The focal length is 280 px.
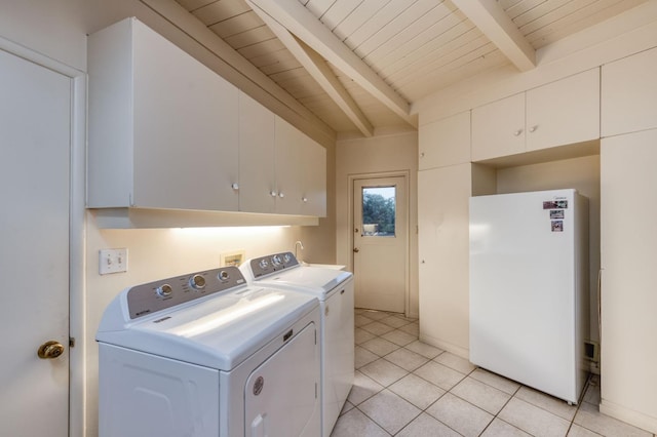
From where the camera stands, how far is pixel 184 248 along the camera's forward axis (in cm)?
173

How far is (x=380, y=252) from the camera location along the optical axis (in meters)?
4.06

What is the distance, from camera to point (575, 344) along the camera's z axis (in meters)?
1.97

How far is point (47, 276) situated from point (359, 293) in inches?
139

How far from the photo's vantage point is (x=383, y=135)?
396cm

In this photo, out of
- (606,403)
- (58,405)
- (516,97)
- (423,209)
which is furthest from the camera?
(423,209)

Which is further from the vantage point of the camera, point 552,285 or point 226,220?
point 552,285

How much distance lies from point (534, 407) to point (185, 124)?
285cm

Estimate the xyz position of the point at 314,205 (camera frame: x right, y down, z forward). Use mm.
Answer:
(-128, -118, 2617)

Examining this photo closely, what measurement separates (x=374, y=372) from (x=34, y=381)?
85.5 inches

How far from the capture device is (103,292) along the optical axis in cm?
134

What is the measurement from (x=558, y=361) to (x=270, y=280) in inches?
83.1

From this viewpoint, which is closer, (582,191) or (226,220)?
(226,220)

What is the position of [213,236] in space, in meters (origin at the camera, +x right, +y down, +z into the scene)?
(-0.79, 0.12, 1.95)

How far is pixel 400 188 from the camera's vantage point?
3.92m

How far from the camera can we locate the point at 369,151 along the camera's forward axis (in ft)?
13.3

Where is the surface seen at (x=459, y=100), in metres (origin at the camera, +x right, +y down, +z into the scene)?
(1.25, -1.13, 2.71)

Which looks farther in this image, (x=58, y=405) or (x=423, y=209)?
(x=423, y=209)

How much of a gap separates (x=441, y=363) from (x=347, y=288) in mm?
1364

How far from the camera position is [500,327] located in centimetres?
231

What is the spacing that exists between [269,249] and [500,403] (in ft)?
6.98

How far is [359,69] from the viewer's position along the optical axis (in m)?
2.29

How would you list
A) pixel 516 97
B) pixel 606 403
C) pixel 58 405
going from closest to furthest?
pixel 58 405, pixel 606 403, pixel 516 97
